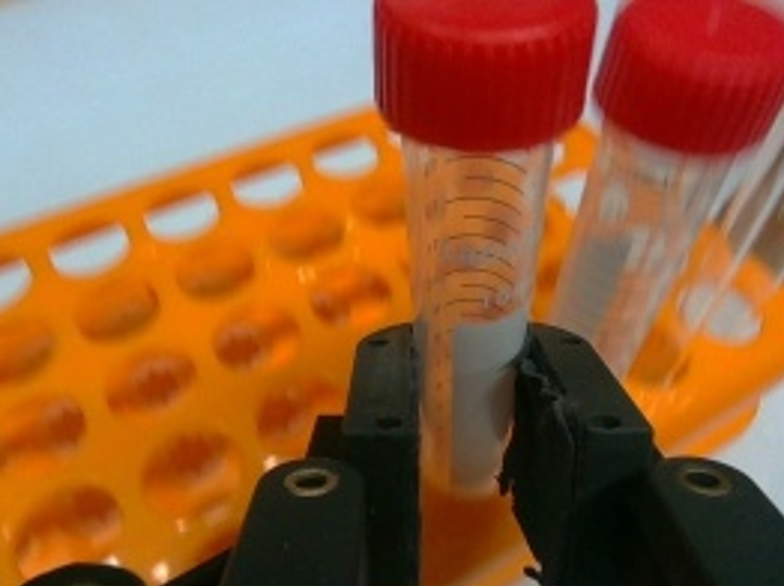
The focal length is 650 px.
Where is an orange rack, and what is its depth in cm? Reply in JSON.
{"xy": [49, 393], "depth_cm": 12.8}
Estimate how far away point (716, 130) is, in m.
0.07
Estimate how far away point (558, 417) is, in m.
0.08
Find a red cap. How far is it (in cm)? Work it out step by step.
Pixel: (483, 61)
Endpoints: (378, 76), (585, 76)
Apparent span = 585 - 378 = 207 px
Real span ≈ 2.0 cm
Depth = focal length × real span / apparent span = 650 × 2.0 / 207 = 6.3 cm
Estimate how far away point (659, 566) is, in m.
0.07
